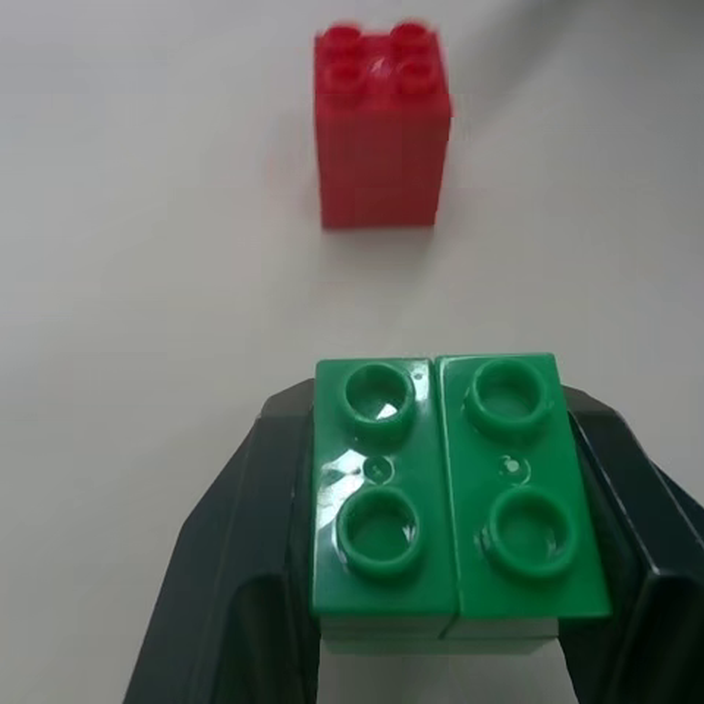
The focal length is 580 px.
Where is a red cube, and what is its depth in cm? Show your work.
Position in the image: (382, 126)
Opposite edges: (380, 32), (386, 225)
Size in the image = sqrt((386 - 380)**2 + (225 - 32)**2) = 193 px
Actual size ~ 4.8 cm
Distance from the camera = focal length * actual size / size in the image = 580 * 4.8 / 193 = 14.4 cm
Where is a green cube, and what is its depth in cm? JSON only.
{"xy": [458, 493], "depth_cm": 6.8}
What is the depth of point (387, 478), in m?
0.07
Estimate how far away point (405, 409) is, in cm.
7.3
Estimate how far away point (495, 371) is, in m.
0.07
